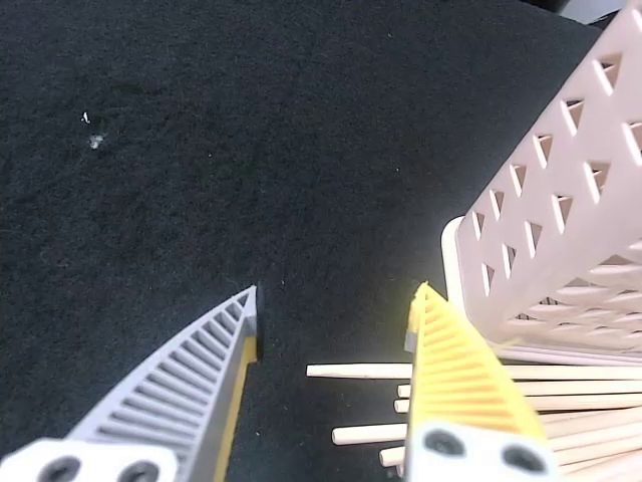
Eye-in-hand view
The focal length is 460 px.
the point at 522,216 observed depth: 0.160 metres
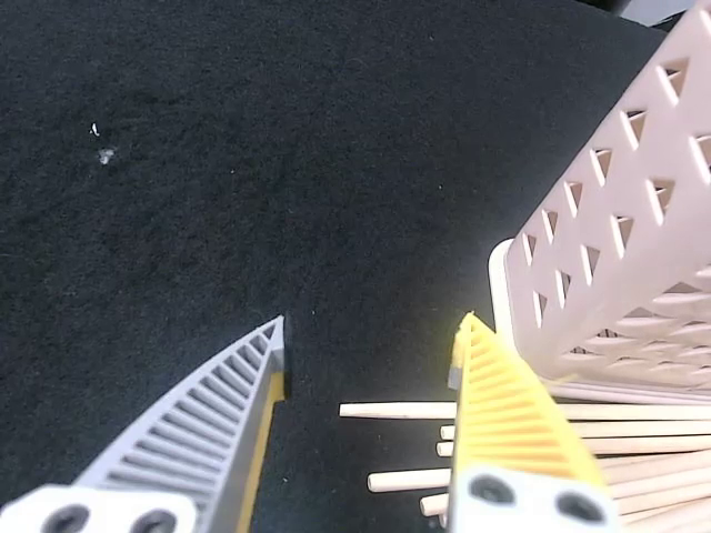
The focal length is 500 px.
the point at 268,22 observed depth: 0.303 metres
